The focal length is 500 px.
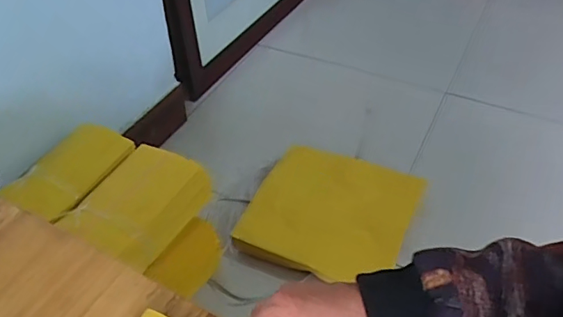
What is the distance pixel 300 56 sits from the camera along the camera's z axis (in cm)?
145.8

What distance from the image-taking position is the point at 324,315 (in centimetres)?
34.9

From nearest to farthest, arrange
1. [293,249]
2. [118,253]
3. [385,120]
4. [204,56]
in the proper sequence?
[118,253] < [293,249] < [204,56] < [385,120]

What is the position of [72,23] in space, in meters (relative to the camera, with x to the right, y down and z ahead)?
(-0.435, -0.281, 1.029)

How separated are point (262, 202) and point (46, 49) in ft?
1.822

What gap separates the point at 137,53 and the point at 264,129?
0.515m

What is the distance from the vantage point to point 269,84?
1.482 metres

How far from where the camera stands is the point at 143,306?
17.18 inches

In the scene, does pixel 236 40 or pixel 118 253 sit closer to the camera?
pixel 118 253

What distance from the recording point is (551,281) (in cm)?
33.3

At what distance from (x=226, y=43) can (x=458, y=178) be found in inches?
31.33

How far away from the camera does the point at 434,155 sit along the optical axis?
148.9 centimetres

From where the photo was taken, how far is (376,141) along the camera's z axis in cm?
153.1

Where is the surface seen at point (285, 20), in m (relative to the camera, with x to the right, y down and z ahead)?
(0.013, -0.438, 1.590)

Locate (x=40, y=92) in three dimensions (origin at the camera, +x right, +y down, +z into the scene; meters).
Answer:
(-0.518, -0.142, 1.066)

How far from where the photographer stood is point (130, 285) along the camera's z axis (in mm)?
449

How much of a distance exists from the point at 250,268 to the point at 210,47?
62.9 centimetres

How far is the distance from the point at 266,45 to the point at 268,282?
0.766 m

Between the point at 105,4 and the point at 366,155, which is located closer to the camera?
the point at 105,4

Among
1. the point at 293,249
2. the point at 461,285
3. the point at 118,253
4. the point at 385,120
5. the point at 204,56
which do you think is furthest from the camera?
the point at 385,120

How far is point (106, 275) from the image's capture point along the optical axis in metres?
0.455

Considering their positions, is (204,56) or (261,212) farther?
(204,56)

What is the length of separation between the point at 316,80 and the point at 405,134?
0.302 meters
